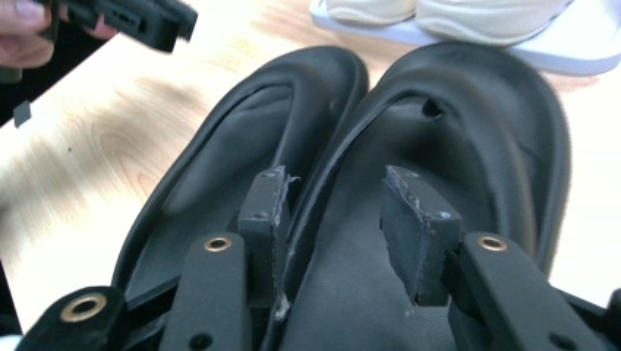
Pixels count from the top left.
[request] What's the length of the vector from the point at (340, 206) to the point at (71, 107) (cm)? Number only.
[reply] 35.9
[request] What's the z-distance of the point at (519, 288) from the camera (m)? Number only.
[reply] 0.056
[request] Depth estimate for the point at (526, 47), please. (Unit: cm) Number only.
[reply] 20.1
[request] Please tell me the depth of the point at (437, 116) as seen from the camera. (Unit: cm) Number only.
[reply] 18.3
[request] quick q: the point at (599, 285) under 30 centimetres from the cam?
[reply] yes
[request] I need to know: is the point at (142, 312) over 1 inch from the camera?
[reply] yes
